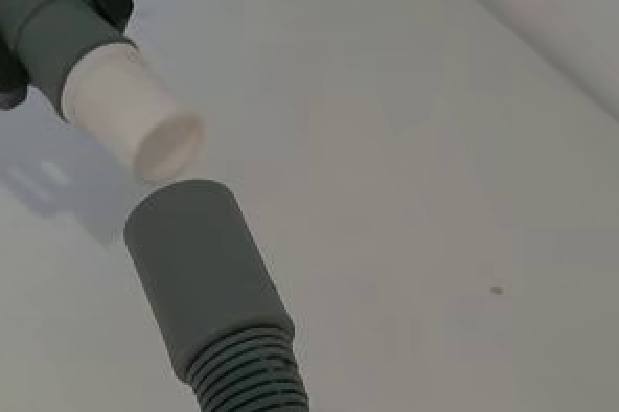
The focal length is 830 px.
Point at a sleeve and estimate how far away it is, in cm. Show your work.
Position in the image: (134, 111)
Edges: (77, 62), (182, 167)
Size in the image = √((182 - 77)² + (167 - 62)²) = 148 px
Physical size ≈ 3.5 cm
Depth = focal length × physical size / size in the image = 830 × 3.5 / 148 = 19.6 cm
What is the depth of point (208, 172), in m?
0.385
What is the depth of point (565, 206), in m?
0.398
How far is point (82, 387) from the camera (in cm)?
31.8
